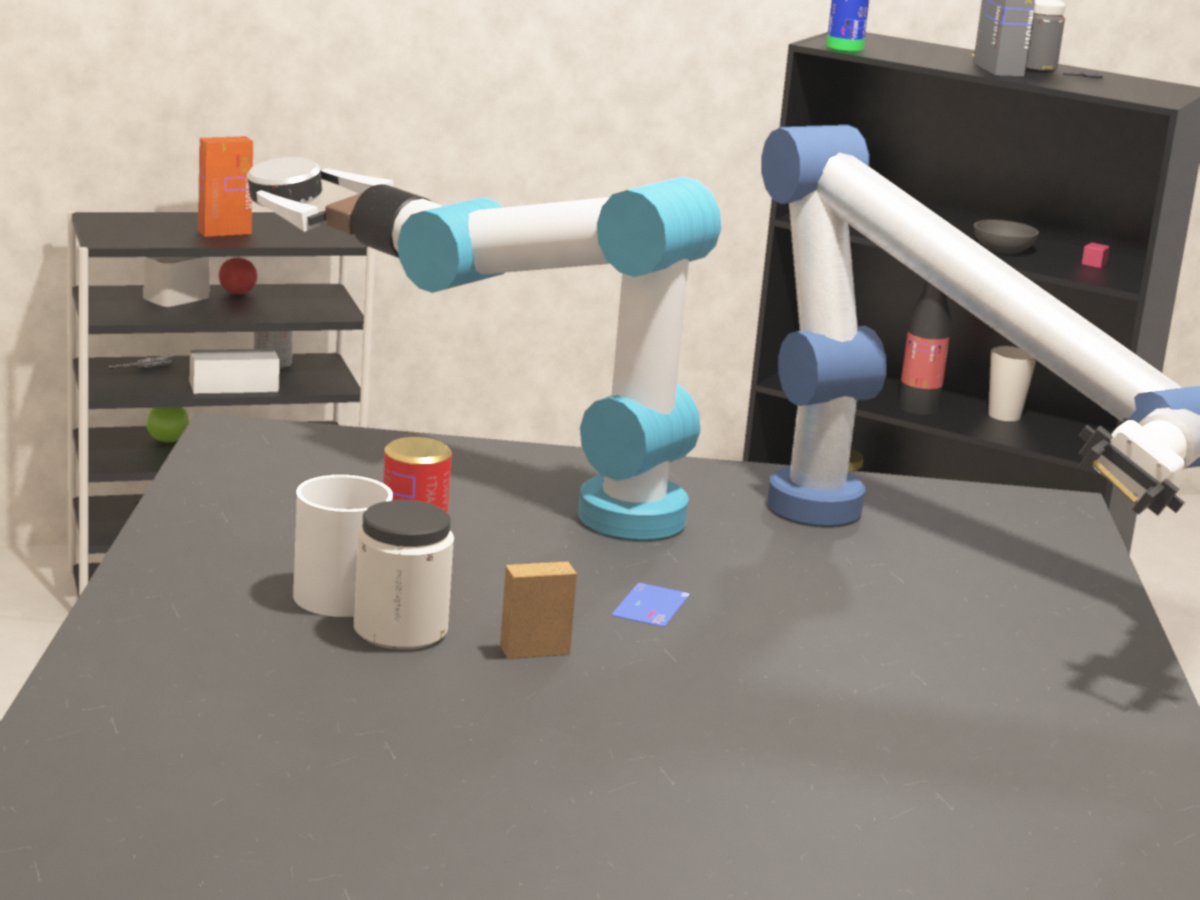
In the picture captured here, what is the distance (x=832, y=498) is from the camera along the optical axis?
241.1 cm

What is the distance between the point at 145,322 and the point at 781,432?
1223 millimetres

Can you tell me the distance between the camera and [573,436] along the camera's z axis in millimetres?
4713

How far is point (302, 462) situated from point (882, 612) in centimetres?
67.9

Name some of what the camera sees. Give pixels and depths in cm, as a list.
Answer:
- box [538, 609]: 204.6 cm
- jar [403, 574]: 202.2 cm

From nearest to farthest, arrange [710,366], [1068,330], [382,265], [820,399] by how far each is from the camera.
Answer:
[1068,330] → [820,399] → [382,265] → [710,366]

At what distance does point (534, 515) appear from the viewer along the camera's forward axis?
7.827 ft

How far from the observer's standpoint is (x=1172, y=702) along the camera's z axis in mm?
2083

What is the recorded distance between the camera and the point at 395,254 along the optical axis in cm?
244.0

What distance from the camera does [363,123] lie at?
170.60 inches

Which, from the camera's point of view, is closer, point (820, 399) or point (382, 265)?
point (820, 399)

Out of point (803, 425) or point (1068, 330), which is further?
point (803, 425)

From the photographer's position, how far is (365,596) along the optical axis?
204.5cm

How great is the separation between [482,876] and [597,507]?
2.296 ft

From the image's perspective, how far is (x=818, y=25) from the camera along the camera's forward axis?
4.542 m

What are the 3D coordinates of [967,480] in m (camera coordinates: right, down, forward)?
(0.563, 0.047, 3.412)

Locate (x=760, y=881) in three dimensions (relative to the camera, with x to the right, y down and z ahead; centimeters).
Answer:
(12.4, 33.4, 172.6)

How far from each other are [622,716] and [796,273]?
0.637 m
